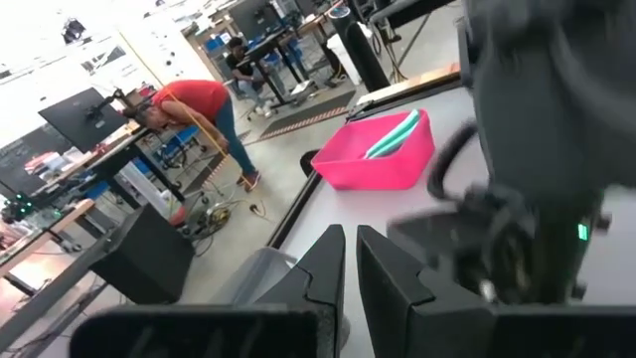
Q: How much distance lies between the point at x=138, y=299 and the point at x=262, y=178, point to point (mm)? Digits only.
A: 1510
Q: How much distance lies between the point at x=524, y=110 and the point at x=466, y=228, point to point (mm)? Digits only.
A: 63
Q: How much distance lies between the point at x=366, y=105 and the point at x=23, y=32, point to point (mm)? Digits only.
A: 5269
